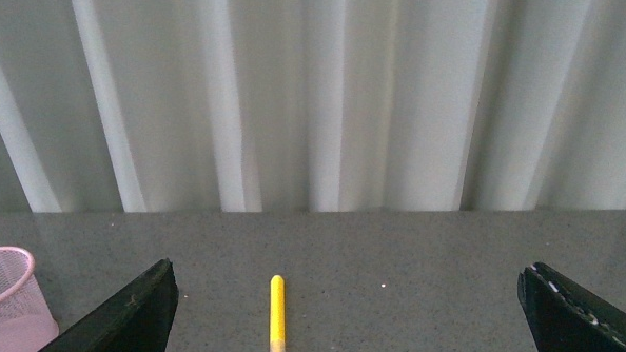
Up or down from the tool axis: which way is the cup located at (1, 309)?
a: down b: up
a: down
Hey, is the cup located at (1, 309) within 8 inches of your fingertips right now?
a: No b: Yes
a: No
